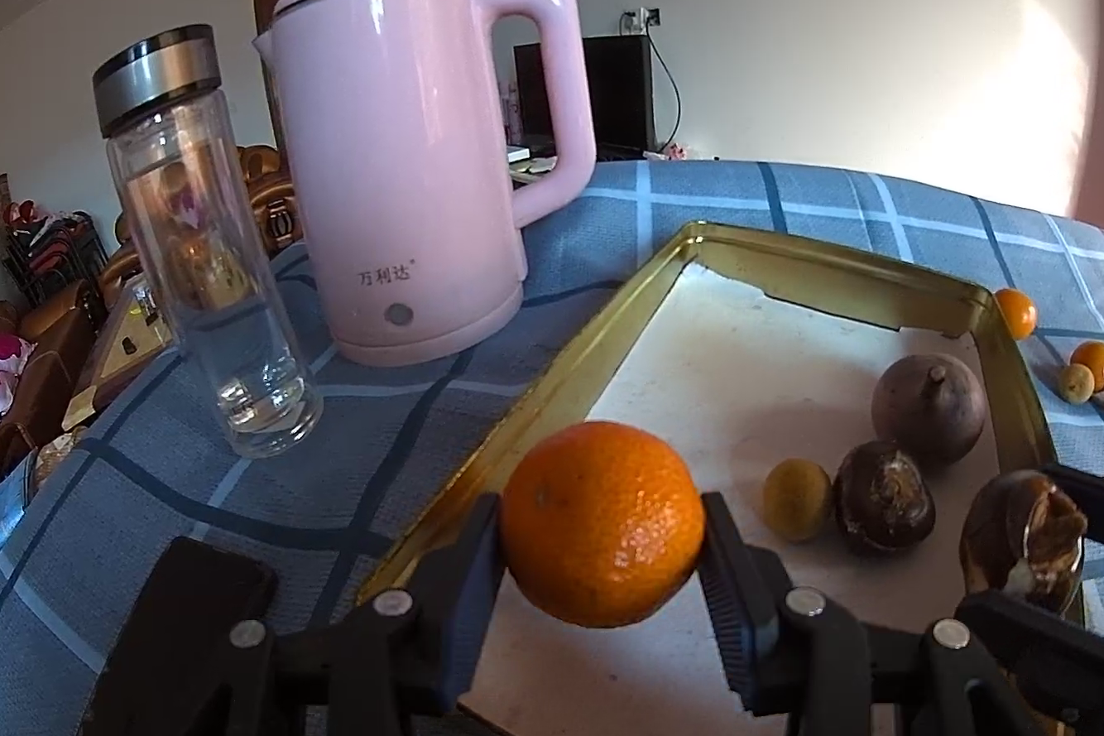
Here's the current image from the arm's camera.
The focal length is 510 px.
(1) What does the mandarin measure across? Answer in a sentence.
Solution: To fit around the mandarin, the fingers should spread 4.2 cm.
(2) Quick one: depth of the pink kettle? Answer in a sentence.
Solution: In camera coordinates, the pink kettle has a depth of 23.6 cm.
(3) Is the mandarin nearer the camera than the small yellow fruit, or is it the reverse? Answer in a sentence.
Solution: Out of the mandarin and the small yellow fruit, closest to the camera is the mandarin.
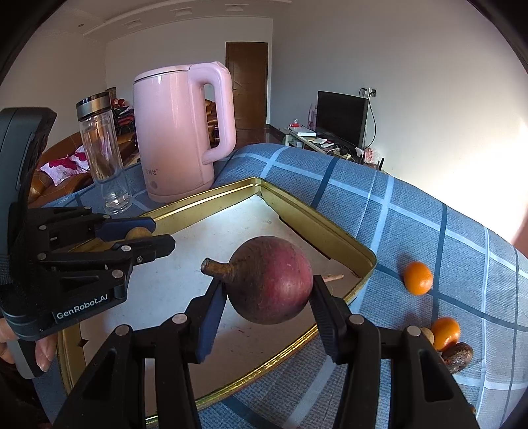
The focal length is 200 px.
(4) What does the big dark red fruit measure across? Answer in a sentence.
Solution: To fit around the big dark red fruit, the fingers should spread 4.4 cm.
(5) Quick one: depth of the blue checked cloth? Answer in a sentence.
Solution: In camera coordinates, the blue checked cloth has a depth of 23.3 cm.
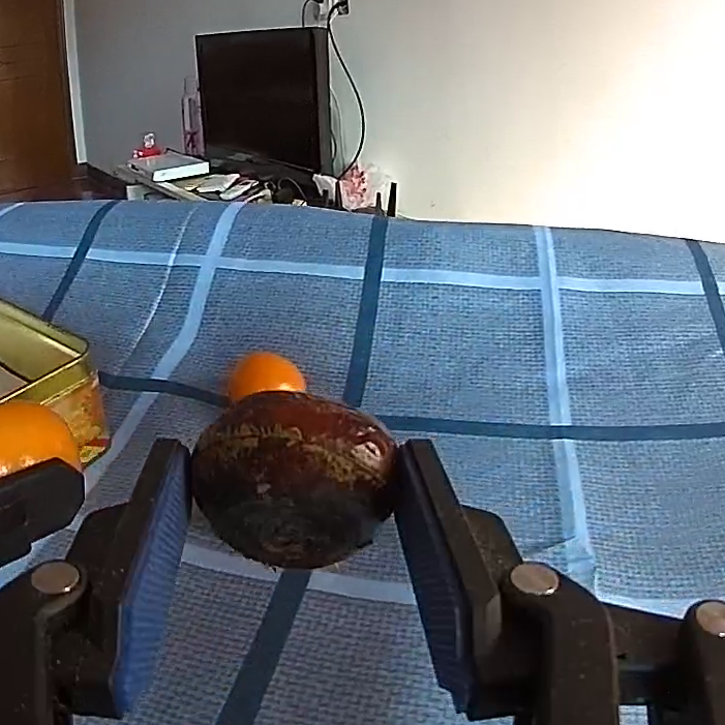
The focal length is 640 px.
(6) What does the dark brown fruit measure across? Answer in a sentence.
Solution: To fit around the dark brown fruit, the fingers should spread 3.6 cm.
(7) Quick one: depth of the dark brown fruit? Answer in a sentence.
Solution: In camera coordinates, the dark brown fruit has a depth of 10.7 cm.
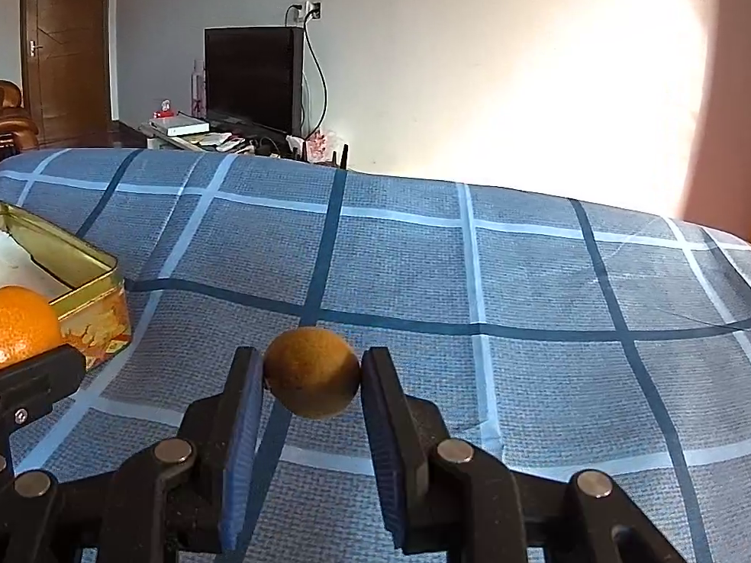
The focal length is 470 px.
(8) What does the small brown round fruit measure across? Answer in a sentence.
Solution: To fit around the small brown round fruit, the fingers should spread 2.4 cm.
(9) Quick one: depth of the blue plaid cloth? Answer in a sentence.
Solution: In camera coordinates, the blue plaid cloth has a depth of 27.7 cm.
